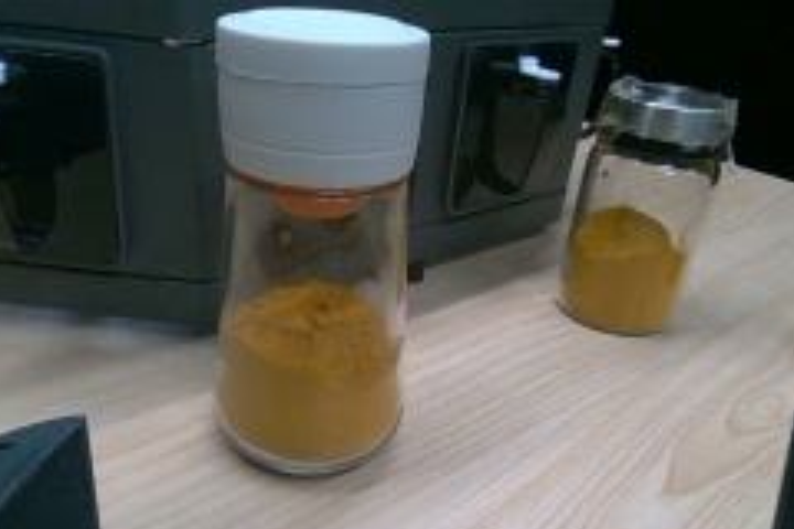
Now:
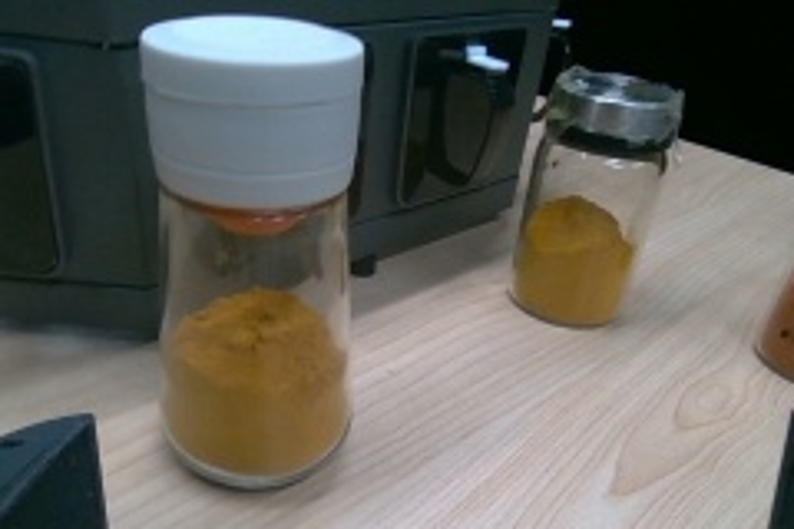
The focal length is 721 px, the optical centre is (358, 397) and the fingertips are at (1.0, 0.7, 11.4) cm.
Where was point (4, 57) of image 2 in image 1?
[80, 54]
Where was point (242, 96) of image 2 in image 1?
[312, 76]
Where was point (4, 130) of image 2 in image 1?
[76, 129]
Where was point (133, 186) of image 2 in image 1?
[196, 183]
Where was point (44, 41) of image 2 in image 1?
[118, 38]
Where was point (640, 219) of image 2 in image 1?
[690, 229]
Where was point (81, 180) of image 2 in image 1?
[147, 176]
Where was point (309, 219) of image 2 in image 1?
[371, 204]
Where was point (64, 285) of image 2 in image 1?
[124, 278]
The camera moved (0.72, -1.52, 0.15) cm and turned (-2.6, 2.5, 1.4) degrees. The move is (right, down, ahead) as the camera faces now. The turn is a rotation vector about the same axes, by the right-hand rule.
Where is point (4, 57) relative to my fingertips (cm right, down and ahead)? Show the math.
In image 1: (80, 54)
Lens distortion: small
With the camera's turn undone = (80, 54) rotated by (2.6, -2.5, -1.4) degrees = (27, 14)
Disparity in y = 14 - 57 = -43 px
Pixels from centre = 14 - 397 = -383 px
Depth = (focal length * move down - pixels from centre * move ahead) / disparity = (721 * (-1.52) - (-383) * 0.15) / (-43) = (-1095.92 - (-57.45)) / (-43) = -1038.47 / (-43) = 24.2 cm
Right of the camera = (x - centre x) * depth / focal length = (4 - 358) * 24.2 / 721 = -11.9 cm
Down from the camera = (y - centre y) * depth / focal length = (57 - 397) * 24.2 / 721 = -11.4 cm
Offset = (right, down, depth) - fingertips = (-11.9, -11.4, 24.2) - (1.0, 0.7, 11.4) = (-12.9, -12.1, 12.8) cm
If I closed now, would that point be between the fingertips? no
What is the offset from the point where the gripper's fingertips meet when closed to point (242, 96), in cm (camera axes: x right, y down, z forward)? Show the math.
In image 1: (312, 76)
Lens distortion: small
With the camera's turn undone = (312, 76) rotated by (2.6, -2.5, -1.4) degrees = (271, 36)
Disparity in y = 36 - 96 = -60 px
Pixels from centre = 36 - 397 = -361 px
Depth = (focal length * move down - pixels from centre * move ahead) / disparity = (721 * (-1.52) - (-361) * 0.15) / (-60) = (-1095.92 - (-54.15)) / (-60) = -1041.77 / (-60) = 17.4 cm
Right of the camera = (x - centre x) * depth / focal length = (242 - 358) * 17.4 / 721 = -2.8 cm
Down from the camera = (y - centre y) * depth / focal length = (96 - 397) * 17.4 / 721 = -7.3 cm
Offset = (right, down, depth) - fingertips = (-2.8, -7.3, 17.4) - (1.0, 0.7, 11.4) = (-3.8, -8.0, 6.0) cm
If I closed now, would that point be between the fingertips? no
